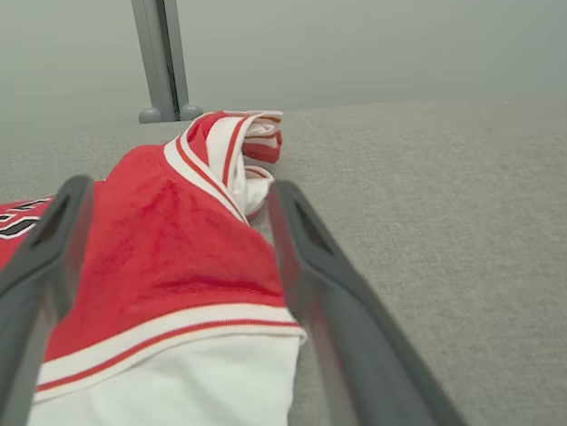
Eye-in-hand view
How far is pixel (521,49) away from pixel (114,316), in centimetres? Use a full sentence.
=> Measured point to point, pixel (521,49) and pixel (114,316) are 70.2 cm apart.
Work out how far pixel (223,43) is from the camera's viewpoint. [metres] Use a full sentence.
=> Looking through the camera, pixel (223,43) is about 0.646 m away.
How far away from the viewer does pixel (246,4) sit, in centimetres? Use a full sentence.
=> In camera coordinates, pixel (246,4) has a depth of 61.5 cm.
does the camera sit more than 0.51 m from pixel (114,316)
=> no
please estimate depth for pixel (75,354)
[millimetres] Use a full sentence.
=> From the viewpoint of this photo, pixel (75,354) is 203 mm away.
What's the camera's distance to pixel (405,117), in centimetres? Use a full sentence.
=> The range from the camera to pixel (405,117) is 41.4 cm.
